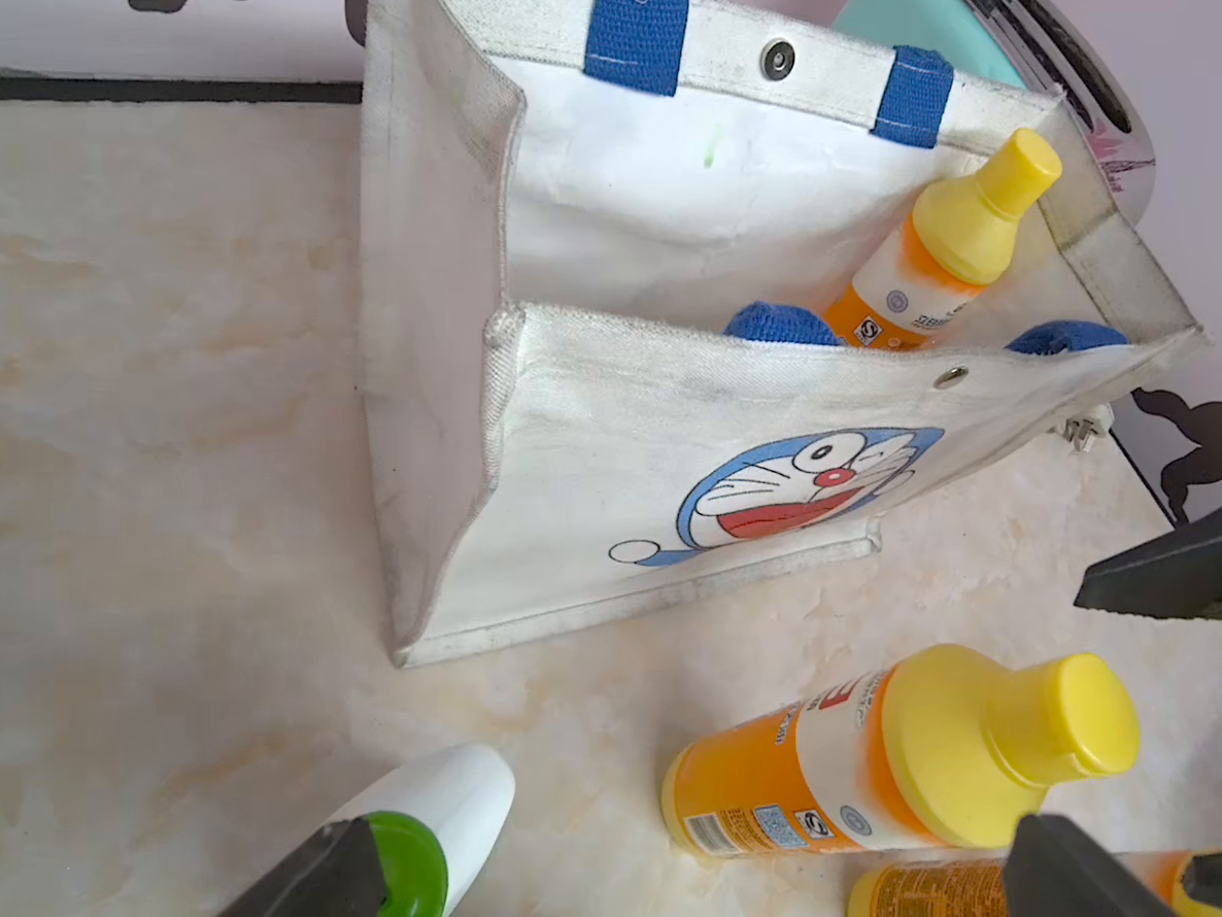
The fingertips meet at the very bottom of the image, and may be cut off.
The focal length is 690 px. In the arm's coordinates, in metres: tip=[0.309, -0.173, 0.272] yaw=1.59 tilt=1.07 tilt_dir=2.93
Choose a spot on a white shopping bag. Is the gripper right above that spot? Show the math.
White shopping bag: pixel (614, 180)
Spot straight below the gripper: (457, 909)
Gap right in the image ~ 0.003 m
Gap up in the image ~ 0.242 m
Image right, in the arm's axes = (cos(yaw), sin(yaw)) = (cos(1.59), sin(1.59)) = (-0.019, 1.000)
Image up, in the arm's axes = (-sin(yaw), cos(yaw)) = (-1.000, -0.019)
Move = gap right * image right + gap up * image up = 0.003 * (-0.019, 1.000) + 0.242 * (-1.000, -0.019) = (-0.242, -0.002) m
Target = tip + move = (0.309, -0.173) + (-0.242, -0.002) = (0.067, -0.175) m
Length of the move = sqrt((-0.242)**2 + (-0.002)**2) = 0.242 m
Lined up (within 0.02 m)? 0.242 >= 0.02, so no
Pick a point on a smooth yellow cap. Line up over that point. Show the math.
Smooth yellow cap: pixel (964, 210)
Spot straight below the gripper: (457, 909)
Gap right in the image ~ 0.161 m
Gap up in the image ~ 0.259 m
Image right, in the arm's axes = (cos(yaw), sin(yaw)) = (cos(1.59), sin(1.59)) = (-0.019, 1.000)
Image up, in the arm's axes = (-sin(yaw), cos(yaw)) = (-1.000, -0.019)
Move = gap right * image right + gap up * image up = 0.161 * (-0.019, 1.000) + 0.259 * (-1.000, -0.019) = (-0.262, 0.156) m
Target = tip + move = (0.309, -0.173) + (-0.262, 0.156) = (0.047, -0.017) m
Length of the move = sqrt((-0.262)**2 + 0.156**2) = 0.305 m
Already lined up (within 0.02 m)? 0.305 >= 0.02, so no
